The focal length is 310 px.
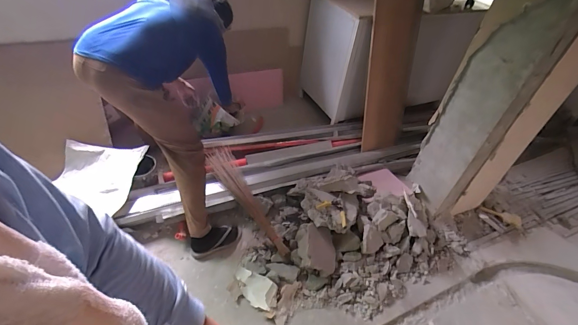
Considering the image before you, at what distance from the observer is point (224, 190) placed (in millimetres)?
1654

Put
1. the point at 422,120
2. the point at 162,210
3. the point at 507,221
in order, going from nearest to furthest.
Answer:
the point at 162,210 → the point at 507,221 → the point at 422,120

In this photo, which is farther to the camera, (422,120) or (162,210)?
(422,120)

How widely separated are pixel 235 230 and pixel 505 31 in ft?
4.920

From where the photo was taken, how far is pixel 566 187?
85.63 inches

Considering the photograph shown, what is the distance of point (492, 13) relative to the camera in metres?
1.380

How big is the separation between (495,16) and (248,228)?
1488mm

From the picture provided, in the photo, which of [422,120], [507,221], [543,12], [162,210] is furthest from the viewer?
[422,120]

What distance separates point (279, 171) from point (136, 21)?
1.009m

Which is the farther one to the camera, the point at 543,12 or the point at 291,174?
the point at 291,174

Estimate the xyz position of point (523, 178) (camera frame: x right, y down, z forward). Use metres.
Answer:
(1.624, 0.110, 2.157)

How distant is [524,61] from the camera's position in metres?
1.227

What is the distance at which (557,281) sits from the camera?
160.5cm

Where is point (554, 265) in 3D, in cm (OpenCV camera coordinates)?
(142.5, 55.1, 166.4)

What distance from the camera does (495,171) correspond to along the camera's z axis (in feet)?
5.474

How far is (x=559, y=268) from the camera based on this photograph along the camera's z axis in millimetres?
1651

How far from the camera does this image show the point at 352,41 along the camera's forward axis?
6.655ft

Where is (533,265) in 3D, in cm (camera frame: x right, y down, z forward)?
(130.8, 54.9, 166.1)

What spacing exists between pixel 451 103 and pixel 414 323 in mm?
1034

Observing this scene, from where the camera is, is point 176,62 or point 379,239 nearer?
point 176,62

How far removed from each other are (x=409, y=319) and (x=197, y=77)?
70.27 inches

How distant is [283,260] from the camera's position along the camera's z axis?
149.7cm

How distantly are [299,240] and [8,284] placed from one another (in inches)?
55.41
